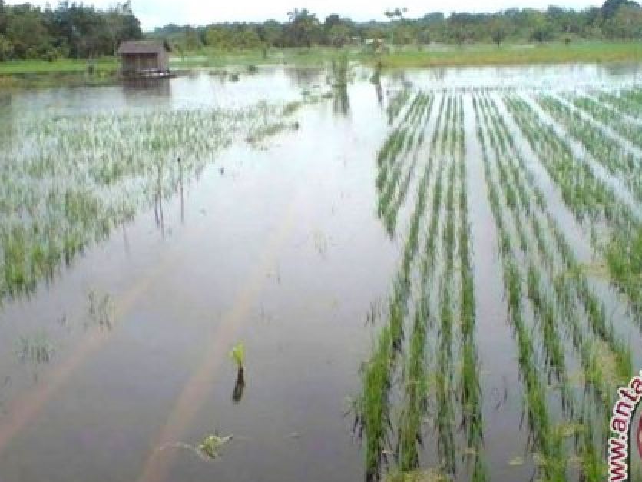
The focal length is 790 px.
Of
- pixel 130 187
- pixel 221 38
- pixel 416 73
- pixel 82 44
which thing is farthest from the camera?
pixel 221 38

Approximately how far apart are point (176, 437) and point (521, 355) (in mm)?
2201

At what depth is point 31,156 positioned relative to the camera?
14692 mm

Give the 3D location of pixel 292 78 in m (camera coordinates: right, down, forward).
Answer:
(-1.35, -7.82, 37.78)

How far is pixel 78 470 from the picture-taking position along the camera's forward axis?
407cm

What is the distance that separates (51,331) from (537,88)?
23199 mm

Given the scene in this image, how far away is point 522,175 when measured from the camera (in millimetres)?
10960

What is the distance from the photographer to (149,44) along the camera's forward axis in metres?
40.4

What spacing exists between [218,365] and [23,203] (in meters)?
6.15

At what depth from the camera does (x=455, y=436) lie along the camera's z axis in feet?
13.6

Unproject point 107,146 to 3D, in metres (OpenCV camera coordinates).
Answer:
(-4.25, -1.88, 15.66)

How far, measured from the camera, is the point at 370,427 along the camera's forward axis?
4228 millimetres

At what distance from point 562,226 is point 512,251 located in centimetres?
116

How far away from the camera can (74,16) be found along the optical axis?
55251 mm

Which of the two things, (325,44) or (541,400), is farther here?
(325,44)

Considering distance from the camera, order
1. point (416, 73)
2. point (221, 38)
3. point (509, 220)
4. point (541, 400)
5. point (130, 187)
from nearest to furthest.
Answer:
point (541, 400) → point (509, 220) → point (130, 187) → point (416, 73) → point (221, 38)

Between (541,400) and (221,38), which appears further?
(221,38)

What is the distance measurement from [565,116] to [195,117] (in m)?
9.44

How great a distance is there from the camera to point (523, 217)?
8632 millimetres

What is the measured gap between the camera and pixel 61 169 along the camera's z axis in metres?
13.1

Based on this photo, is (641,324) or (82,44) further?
(82,44)

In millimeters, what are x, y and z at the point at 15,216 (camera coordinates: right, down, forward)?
(-3740, -303, 9666)

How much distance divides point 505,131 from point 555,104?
5.28m
